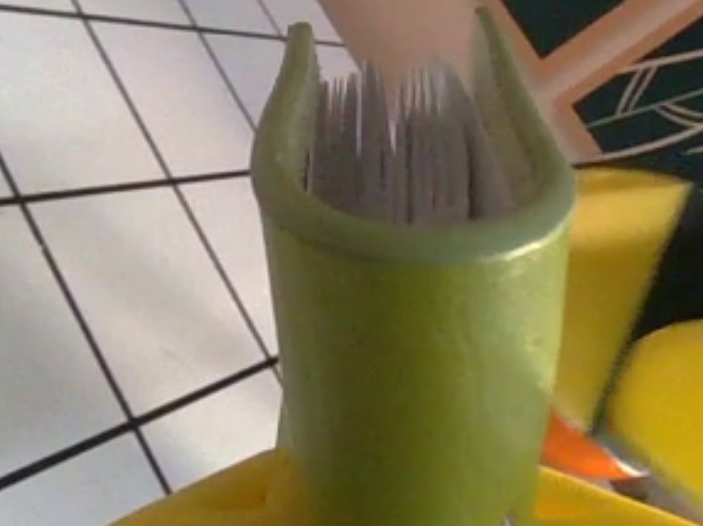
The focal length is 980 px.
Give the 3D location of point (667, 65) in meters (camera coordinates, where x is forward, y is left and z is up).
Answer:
(0.697, -0.230, 0.144)

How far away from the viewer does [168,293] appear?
16.92 inches

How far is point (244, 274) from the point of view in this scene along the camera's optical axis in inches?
19.02

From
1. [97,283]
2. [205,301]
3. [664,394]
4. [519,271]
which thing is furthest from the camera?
[205,301]

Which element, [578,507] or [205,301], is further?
[205,301]

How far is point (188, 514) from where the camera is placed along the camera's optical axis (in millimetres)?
80

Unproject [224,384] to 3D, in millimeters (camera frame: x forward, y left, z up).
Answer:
(429, 55, -52)

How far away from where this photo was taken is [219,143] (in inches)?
20.69

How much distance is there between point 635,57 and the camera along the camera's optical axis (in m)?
0.705

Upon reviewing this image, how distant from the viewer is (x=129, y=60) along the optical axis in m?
0.499

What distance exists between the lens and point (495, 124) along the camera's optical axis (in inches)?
2.84

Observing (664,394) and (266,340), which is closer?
(664,394)

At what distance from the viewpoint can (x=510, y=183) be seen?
63mm

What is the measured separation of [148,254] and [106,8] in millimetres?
157

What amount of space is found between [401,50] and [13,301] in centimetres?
48.7

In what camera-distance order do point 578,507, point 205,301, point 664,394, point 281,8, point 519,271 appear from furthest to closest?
point 281,8
point 205,301
point 664,394
point 578,507
point 519,271

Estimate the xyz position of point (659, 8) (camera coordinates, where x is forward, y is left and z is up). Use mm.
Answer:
(693, -225, 186)

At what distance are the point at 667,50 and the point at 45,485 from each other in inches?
21.37

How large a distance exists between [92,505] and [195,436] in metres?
0.065

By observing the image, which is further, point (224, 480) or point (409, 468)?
point (224, 480)

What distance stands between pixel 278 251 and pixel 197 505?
33 millimetres

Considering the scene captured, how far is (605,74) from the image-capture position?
2.347 ft

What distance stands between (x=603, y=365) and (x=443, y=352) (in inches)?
6.34
